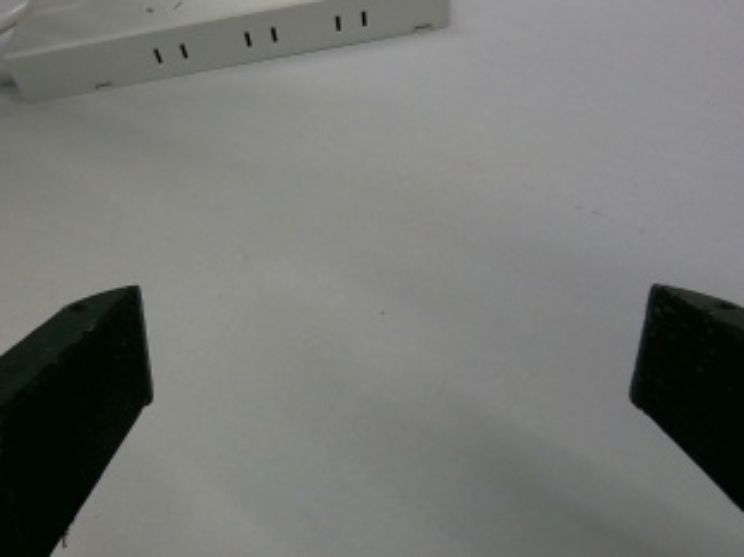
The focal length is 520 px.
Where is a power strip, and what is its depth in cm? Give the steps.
Position in the image: (109, 34)
Opposite edges: (10, 40), (373, 40)
Apparent size = 373 - 10 = 363 px
Physical size: about 17.3 cm
Depth = focal length * physical size / apparent size = 520 * 17.3 / 363 = 24.8 cm
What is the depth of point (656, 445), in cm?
12.5
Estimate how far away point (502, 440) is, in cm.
13.0
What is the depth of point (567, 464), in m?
0.124
